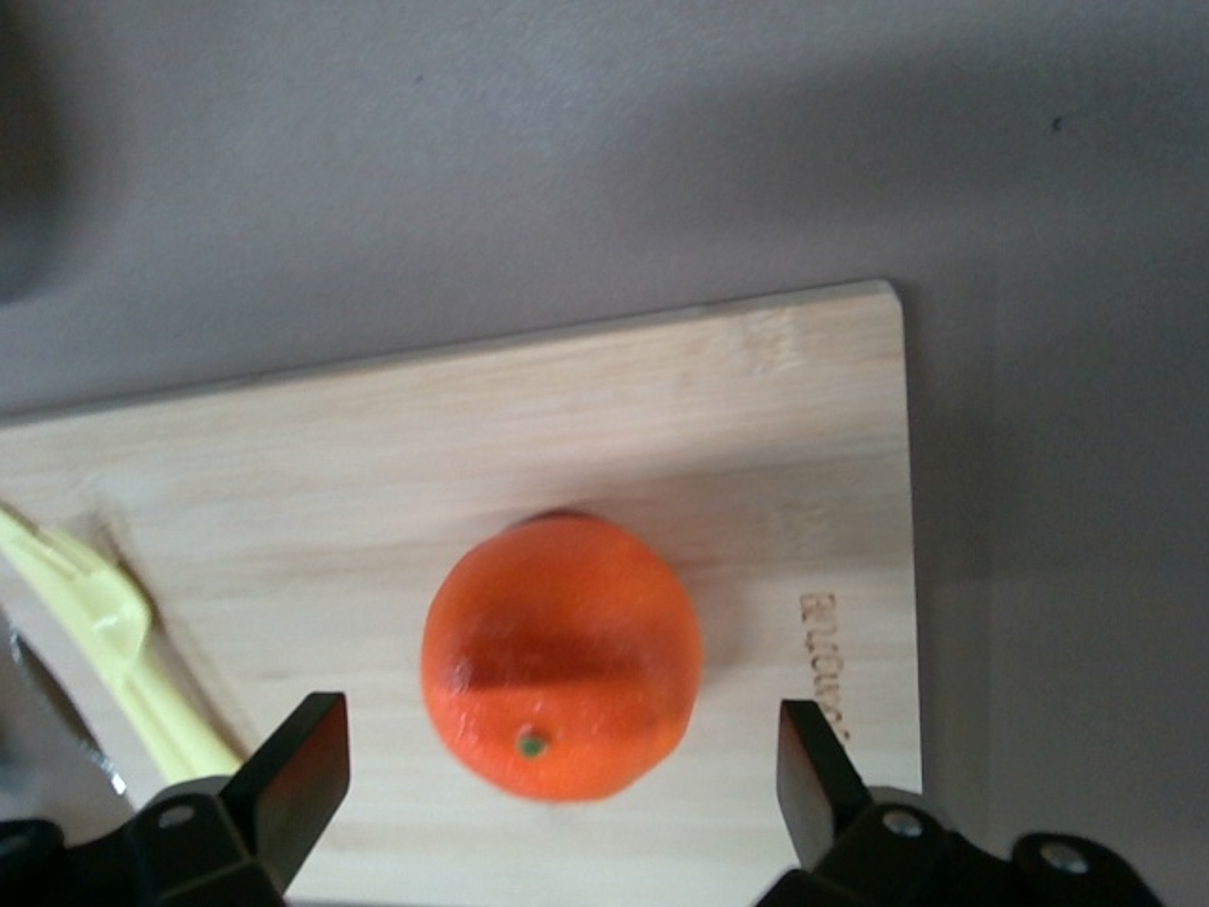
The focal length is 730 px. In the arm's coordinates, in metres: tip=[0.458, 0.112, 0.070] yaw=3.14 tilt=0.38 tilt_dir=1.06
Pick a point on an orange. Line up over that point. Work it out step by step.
Orange: at (561, 656)
Where the gripper would land: (576, 701)
Offset right in the picture ≈ -0.004 m
Offset up in the picture ≈ 0.010 m
Picture right, in the arm's axes = (cos(yaw), sin(yaw)) = (cos(3.14), sin(3.14)) = (-1.000, 0.002)
Picture up, in the arm's axes = (-sin(yaw), cos(yaw)) = (-0.002, -1.000)
Move = offset right · picture right + offset up · picture up = -0.004 · (-1.000, 0.002) + 0.010 · (-0.002, -1.000) = (0.004, -0.010) m
New position = tip + move = (0.458, 0.112) + (0.004, -0.010) = (0.462, 0.102) m
Distance to move = √(0.004² + (-0.010)²) = 0.011 m
Lined up already (within 0.02 m)? 0.011 < 0.02, so yes
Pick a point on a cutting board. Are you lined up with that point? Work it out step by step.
Cutting board: at (473, 492)
Where the gripper would land: (576, 701)
Offset right in the picture ≈ -0.042 m
Offset up in the picture ≈ 0.028 m
Picture right, in the arm's axes = (cos(yaw), sin(yaw)) = (cos(3.14), sin(3.14)) = (-1.000, 0.002)
Picture up, in the arm's axes = (-sin(yaw), cos(yaw)) = (-0.002, -1.000)
Move = offset right · picture right + offset up · picture up = -0.042 · (-1.000, 0.002) + 0.028 · (-0.002, -1.000) = (0.042, -0.028) m
New position = tip + move = (0.458, 0.112) + (0.042, -0.028) = (0.500, 0.084) m
Distance to move = √(0.042² + (-0.028)²) = 0.050 m
Lined up (within 0.02 m)? 0.050 ≥ 0.02, so no
